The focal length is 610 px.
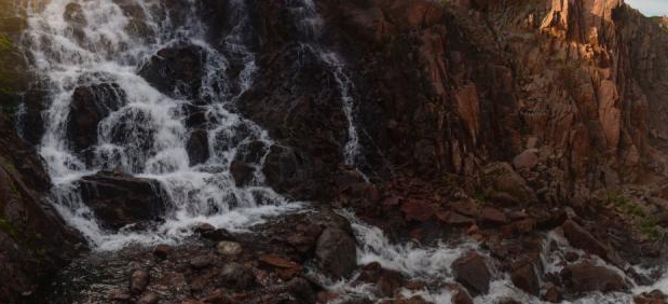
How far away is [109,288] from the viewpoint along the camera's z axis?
1697cm

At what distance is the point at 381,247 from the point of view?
21.9m

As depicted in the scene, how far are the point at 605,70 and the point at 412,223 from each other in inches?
679

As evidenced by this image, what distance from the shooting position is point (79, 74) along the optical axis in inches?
1086

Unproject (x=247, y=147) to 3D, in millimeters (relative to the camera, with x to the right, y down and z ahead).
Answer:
(-3541, -201, 26689)

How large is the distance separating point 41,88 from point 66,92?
2.80ft

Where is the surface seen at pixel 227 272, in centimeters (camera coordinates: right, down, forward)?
(-297, 345, 1796)

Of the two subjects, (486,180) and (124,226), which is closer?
(124,226)

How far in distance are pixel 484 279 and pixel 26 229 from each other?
44.2ft

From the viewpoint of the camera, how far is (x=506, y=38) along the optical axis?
33.9 m

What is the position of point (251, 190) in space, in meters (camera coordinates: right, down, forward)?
(-3.14, 1.52, 24.85)

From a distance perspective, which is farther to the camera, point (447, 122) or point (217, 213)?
point (447, 122)

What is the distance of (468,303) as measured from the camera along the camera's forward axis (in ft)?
58.1

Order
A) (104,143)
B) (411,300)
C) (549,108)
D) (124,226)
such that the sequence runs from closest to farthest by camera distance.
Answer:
(411,300) < (124,226) < (104,143) < (549,108)

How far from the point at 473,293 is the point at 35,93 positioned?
1854cm

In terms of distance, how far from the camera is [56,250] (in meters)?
18.5

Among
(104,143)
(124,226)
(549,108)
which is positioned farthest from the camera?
(549,108)

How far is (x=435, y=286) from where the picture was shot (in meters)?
19.1

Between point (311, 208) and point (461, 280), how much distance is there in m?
7.25

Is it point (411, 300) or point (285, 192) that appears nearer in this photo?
point (411, 300)

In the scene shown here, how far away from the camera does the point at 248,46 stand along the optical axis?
3195 cm

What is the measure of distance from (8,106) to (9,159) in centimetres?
444

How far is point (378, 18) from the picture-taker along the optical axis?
32409mm
